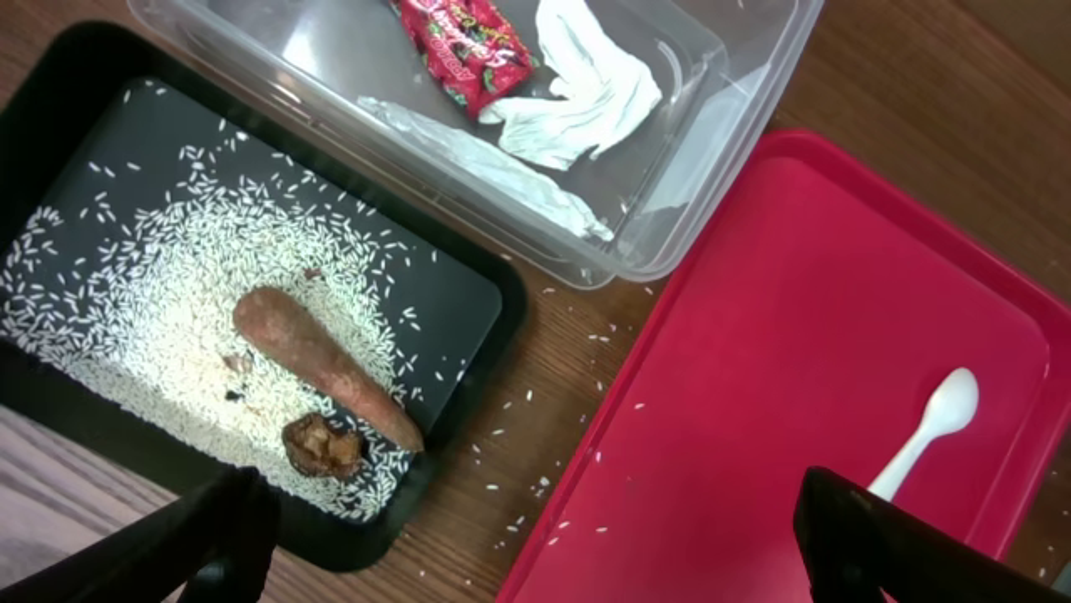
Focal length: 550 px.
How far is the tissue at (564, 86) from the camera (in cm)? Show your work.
Actual size ~ 9.1 cm
Endpoints: (500, 147), (612, 41)
Size in pixels = sqrt((612 - 500)**2 + (147 - 41)**2) = 154 px
Depth = focal length * actual size / size in pixels = 550 * 9.1 / 154 = 32.5 cm
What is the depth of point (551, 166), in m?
0.325
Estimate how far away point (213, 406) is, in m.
0.300
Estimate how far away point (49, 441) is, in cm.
29.0
